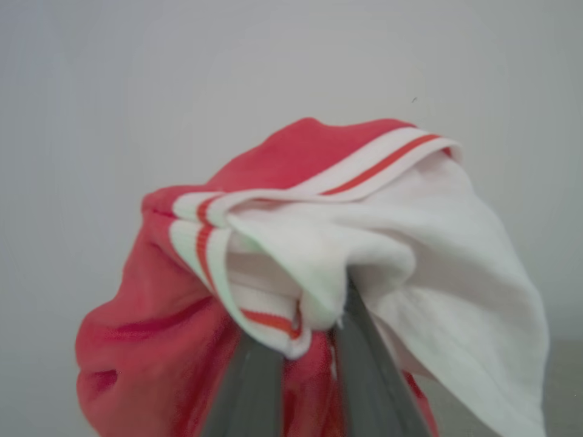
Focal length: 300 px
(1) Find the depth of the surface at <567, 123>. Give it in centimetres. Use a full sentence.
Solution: The surface at <567, 123> lies at roughly 37.4 centimetres from the camera.
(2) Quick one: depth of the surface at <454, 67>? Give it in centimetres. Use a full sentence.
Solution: The surface at <454, 67> sits 38.0 centimetres from the camera.
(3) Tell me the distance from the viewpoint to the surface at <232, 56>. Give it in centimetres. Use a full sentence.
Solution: From the viewpoint of this photo, the surface at <232, 56> is 43.8 centimetres away.
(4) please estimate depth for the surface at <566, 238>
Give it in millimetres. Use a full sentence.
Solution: The surface at <566, 238> sits 449 millimetres from the camera.
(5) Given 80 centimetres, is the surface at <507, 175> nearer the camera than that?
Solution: yep
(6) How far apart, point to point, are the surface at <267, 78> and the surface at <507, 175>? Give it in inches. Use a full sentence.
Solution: The straight-line distance between the surface at <267, 78> and the surface at <507, 175> is 15.4 inches.
